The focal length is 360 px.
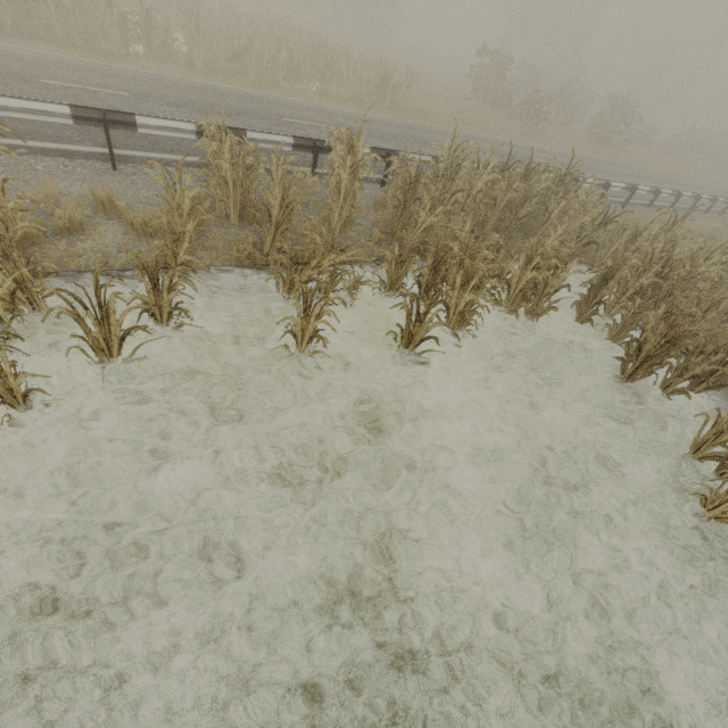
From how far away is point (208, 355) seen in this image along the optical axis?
17.7 feet

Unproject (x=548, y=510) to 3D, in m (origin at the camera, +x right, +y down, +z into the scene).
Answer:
(2.45, 1.94, 4.82)

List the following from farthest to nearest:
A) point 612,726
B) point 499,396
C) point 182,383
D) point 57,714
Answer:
point 499,396 > point 182,383 > point 612,726 > point 57,714

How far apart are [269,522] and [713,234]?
20089 millimetres

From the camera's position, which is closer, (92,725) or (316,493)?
(92,725)

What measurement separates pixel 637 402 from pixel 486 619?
16.6 ft

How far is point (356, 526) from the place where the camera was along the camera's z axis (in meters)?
4.16

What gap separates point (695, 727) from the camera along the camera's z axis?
11.3 ft

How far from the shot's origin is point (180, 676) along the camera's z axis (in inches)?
117

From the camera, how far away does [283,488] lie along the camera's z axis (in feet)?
14.0

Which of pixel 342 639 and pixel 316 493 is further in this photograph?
pixel 316 493

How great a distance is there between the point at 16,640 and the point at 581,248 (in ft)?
39.0

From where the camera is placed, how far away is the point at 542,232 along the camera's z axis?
9664 millimetres

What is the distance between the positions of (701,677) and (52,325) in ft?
28.0

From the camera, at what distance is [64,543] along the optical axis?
3.39 m

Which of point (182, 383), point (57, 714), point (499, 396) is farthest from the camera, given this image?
point (499, 396)

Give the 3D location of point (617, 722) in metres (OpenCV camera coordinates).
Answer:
(2.35, 3.34, 3.38)

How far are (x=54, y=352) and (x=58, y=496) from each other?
2128 millimetres

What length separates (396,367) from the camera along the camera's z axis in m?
6.00

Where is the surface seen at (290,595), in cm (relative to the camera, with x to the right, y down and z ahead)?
(-71, 225, 354)

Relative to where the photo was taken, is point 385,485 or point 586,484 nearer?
point 385,485
